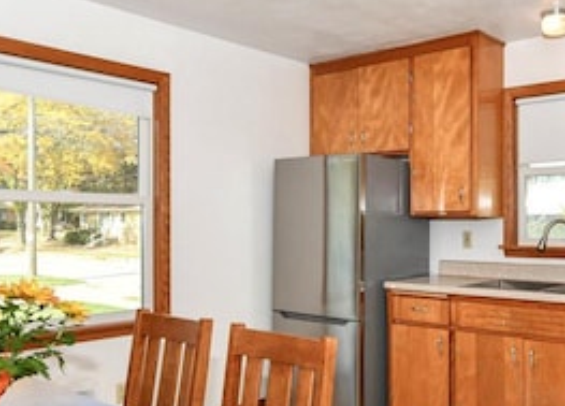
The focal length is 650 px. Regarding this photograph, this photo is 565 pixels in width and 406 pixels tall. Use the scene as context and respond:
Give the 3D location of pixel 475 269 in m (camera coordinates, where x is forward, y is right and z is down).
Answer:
(4.03, 1.25, 0.43)

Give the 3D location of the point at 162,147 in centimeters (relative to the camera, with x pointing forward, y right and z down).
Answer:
(383, -64, -30)

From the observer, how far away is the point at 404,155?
413 cm

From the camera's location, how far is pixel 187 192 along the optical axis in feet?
12.9

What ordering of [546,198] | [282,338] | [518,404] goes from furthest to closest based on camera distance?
[546,198] > [518,404] > [282,338]

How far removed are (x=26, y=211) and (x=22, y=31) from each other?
2.81 feet

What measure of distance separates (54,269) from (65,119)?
30.2 inches

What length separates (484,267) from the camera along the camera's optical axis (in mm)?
3990

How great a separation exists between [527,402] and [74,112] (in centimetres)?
277

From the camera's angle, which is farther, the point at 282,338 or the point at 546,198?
the point at 546,198

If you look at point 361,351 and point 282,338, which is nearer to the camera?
point 282,338

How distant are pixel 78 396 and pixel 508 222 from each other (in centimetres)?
275

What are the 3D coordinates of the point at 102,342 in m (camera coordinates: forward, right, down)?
(3.56, -0.90, 0.73)

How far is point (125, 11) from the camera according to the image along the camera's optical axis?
3.72 meters

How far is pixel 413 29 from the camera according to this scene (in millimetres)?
3742

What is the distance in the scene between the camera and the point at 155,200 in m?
3.83

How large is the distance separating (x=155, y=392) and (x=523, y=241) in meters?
2.60

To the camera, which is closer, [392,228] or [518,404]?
[518,404]

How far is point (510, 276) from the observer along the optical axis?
3855 mm

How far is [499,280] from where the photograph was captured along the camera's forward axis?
3804 millimetres

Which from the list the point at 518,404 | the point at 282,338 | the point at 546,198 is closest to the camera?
the point at 282,338

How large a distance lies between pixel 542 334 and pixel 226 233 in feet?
6.49

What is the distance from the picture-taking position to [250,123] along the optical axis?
4245mm
